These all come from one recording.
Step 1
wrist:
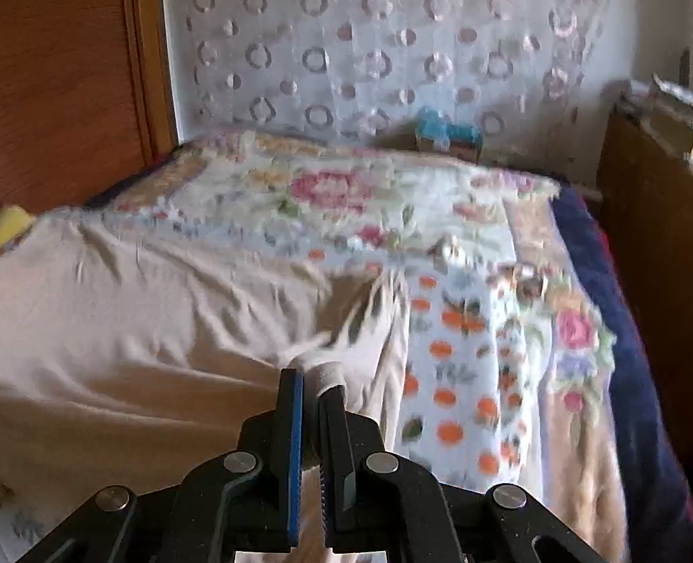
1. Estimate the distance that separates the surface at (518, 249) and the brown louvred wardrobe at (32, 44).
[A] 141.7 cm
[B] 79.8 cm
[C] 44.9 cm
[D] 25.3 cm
[A] 141.7 cm
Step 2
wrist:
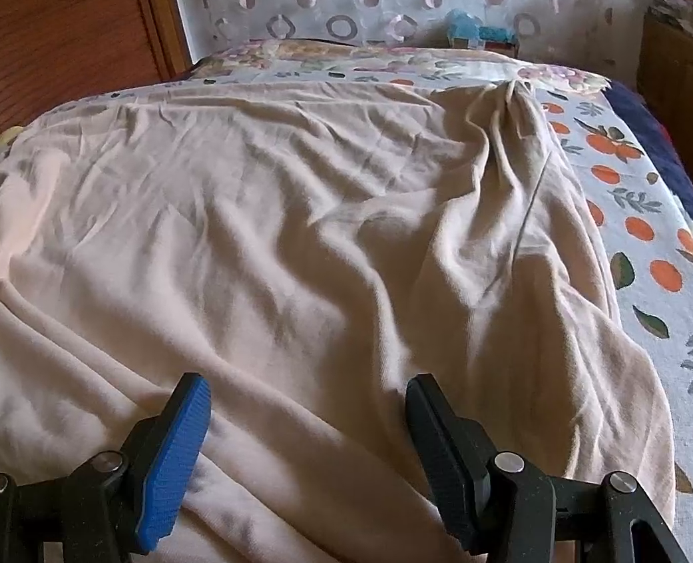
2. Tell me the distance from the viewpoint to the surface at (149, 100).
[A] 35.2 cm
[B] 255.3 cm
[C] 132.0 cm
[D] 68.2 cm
[A] 35.2 cm
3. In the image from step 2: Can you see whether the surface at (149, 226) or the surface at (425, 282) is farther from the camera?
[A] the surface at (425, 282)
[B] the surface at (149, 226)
[B] the surface at (149, 226)
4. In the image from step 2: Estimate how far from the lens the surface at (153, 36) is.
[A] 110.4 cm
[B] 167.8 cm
[A] 110.4 cm
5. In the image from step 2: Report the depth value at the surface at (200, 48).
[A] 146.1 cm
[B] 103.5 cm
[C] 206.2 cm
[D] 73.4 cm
[C] 206.2 cm
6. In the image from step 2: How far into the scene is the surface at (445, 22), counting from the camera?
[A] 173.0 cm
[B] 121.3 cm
[A] 173.0 cm
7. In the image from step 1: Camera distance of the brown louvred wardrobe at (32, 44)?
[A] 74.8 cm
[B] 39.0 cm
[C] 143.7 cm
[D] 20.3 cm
[A] 74.8 cm
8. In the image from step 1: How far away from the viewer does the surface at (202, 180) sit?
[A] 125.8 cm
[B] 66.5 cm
[A] 125.8 cm
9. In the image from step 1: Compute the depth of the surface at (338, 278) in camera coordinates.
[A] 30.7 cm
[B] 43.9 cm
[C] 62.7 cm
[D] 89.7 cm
[B] 43.9 cm
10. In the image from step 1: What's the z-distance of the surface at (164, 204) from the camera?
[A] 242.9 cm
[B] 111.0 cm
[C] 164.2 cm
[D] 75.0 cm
[B] 111.0 cm
